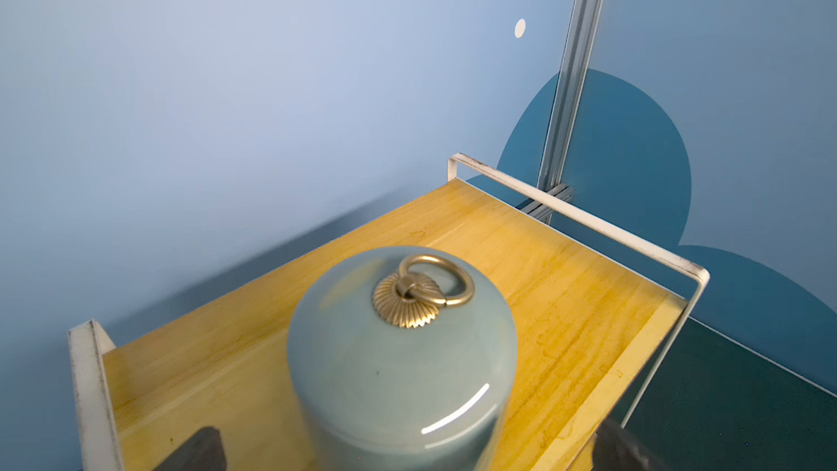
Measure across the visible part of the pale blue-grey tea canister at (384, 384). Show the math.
Physical span ≈ 6.4 cm
Opposite edges: (293, 384), (512, 384)
Span in the image = 512 - 293 = 219 px
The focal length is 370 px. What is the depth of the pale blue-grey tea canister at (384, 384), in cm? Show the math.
Distance = focal length * physical span / span in the image = 370 * 6.4 / 219 = 10.8 cm
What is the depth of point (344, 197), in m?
0.48
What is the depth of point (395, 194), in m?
0.54
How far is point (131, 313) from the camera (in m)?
0.35
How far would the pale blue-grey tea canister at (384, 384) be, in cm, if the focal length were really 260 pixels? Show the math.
Distance = focal length * physical span / span in the image = 260 * 6.4 / 219 = 7.6 cm
